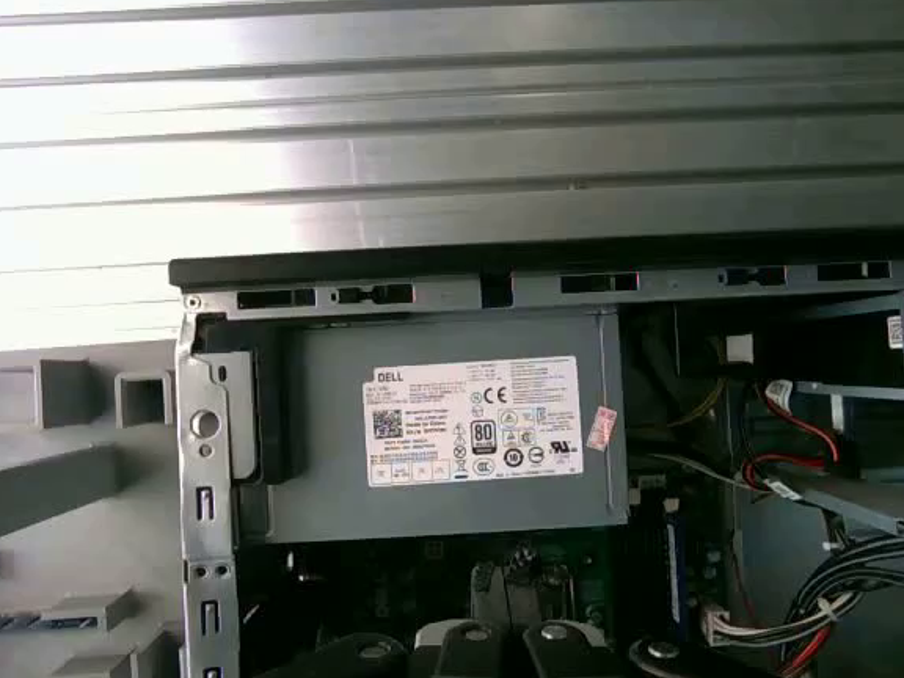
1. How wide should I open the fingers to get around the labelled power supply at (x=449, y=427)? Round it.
around 8 centimetres
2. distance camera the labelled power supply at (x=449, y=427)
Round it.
around 22 centimetres
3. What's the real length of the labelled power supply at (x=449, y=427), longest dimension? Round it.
around 11 centimetres
